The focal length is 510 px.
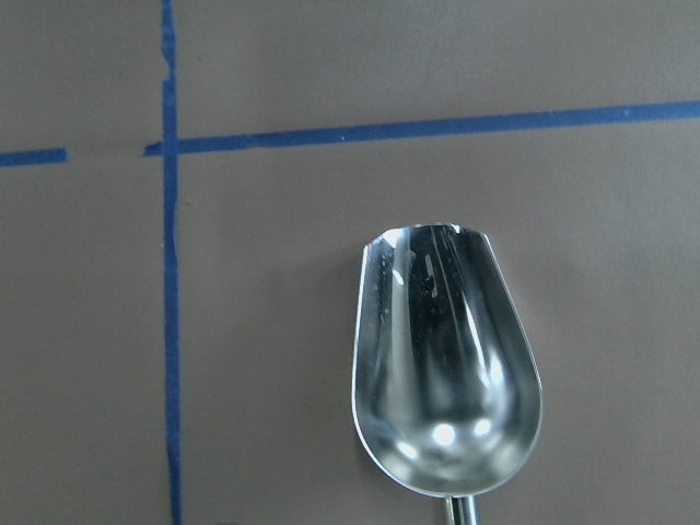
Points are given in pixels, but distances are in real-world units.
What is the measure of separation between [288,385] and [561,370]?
0.17m

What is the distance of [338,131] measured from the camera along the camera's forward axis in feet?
1.05

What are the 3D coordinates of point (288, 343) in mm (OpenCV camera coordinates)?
(-40, 52, 317)

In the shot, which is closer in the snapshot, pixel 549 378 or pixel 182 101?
pixel 549 378

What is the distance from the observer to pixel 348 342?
12.32 inches

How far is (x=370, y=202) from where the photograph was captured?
31.5 centimetres

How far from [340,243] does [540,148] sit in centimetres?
13.5

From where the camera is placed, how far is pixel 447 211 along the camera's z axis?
310 mm

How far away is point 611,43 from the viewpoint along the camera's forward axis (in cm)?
30.4

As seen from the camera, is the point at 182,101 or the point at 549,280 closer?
the point at 549,280

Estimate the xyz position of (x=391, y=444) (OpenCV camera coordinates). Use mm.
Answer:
(22, 101, 278)

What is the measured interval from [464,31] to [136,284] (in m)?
0.26

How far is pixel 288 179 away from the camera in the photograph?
12.66 inches

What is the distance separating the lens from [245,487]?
1.037 feet

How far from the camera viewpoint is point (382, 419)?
0.28m

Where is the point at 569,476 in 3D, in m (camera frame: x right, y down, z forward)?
(0.128, 0.127, 0.298)

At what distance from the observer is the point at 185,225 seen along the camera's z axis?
327mm

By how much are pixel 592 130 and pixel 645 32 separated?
68mm

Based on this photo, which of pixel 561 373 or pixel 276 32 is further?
pixel 276 32

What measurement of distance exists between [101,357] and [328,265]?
0.528ft

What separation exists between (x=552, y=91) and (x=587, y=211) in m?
0.08
